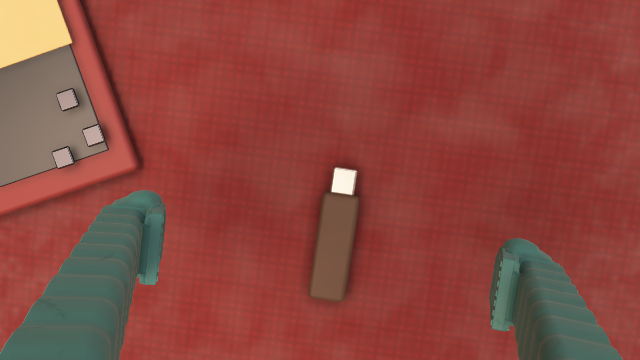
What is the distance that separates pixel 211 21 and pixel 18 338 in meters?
0.30

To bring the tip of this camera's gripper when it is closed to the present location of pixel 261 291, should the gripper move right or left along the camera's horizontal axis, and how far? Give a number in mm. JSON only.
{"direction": "left", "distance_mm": 50}

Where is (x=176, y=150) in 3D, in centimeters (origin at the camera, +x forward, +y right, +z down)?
(38.1, -10.8, -2.2)

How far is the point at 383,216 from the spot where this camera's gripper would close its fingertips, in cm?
9.4

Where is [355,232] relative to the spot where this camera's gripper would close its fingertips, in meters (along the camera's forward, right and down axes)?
(0.083, 0.022, -0.004)

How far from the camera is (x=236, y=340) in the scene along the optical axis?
1.288 ft

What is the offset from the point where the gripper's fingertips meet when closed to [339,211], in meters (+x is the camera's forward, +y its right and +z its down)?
(0.071, 0.010, -0.020)

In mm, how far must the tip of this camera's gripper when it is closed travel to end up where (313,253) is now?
87

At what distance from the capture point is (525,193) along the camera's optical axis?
377 millimetres

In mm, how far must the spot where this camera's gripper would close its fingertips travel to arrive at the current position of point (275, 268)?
98

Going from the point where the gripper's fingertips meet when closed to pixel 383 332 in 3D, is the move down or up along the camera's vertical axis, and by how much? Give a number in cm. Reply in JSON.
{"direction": "down", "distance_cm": 7.4}

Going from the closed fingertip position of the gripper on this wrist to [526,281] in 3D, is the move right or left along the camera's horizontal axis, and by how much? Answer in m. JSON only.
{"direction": "right", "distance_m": 0.091}

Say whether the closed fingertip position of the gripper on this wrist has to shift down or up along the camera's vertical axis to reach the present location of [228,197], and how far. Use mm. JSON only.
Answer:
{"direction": "up", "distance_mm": 30}

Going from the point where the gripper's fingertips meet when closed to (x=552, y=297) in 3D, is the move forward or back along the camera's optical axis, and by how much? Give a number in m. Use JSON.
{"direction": "back", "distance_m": 0.096}

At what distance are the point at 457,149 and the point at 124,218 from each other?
240 millimetres

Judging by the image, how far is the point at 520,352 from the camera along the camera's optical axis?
20.9 cm

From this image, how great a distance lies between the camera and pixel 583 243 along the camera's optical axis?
1.245 ft

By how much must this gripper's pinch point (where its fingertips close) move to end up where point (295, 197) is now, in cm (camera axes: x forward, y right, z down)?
(8.2, -2.3, -3.0)

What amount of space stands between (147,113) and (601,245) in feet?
1.17

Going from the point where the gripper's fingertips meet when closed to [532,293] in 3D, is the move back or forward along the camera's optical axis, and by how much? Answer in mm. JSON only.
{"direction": "back", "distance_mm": 89}
